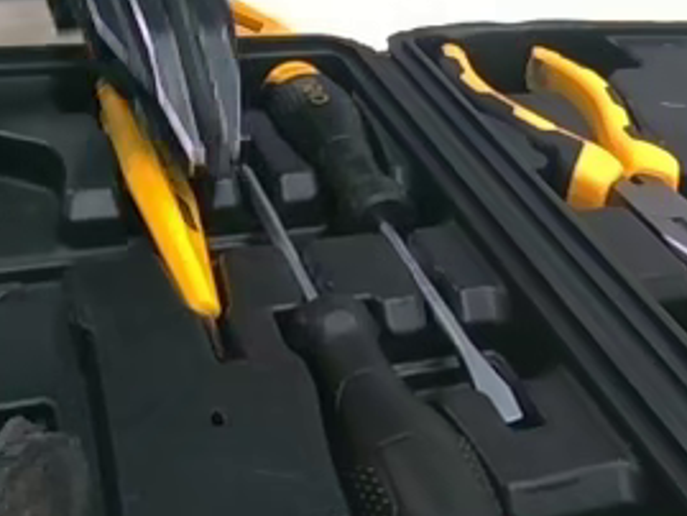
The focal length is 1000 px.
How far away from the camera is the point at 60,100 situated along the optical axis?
28.9 cm

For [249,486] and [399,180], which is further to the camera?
[399,180]

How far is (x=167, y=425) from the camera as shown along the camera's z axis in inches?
7.31

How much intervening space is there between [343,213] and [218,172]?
1.30 inches

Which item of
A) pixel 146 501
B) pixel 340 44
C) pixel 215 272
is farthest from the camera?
pixel 340 44

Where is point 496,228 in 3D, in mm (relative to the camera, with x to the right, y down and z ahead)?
(37, -7, 244)

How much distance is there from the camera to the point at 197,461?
0.588 feet

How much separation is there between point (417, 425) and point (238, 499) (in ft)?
0.119

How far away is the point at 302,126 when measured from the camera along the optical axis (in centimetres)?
28.2

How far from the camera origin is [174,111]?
0.815ft

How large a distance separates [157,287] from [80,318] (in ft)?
0.063

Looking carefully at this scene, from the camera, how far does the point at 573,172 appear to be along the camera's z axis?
27.5 cm

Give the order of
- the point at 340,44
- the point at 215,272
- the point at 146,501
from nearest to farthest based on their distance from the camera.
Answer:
the point at 146,501
the point at 215,272
the point at 340,44

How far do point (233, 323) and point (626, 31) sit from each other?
0.217m

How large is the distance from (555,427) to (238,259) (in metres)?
0.084

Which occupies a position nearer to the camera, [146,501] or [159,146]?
[146,501]

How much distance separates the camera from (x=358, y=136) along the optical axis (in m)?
0.276

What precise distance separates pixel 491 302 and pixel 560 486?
0.059 meters

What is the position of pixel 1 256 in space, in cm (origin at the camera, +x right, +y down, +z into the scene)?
(-8.1, 0.0, 24.1)

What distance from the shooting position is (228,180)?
259 millimetres

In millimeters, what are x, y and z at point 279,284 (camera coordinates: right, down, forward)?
(-15, 7, 228)

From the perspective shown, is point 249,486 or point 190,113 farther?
point 190,113

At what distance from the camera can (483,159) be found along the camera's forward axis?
0.893ft
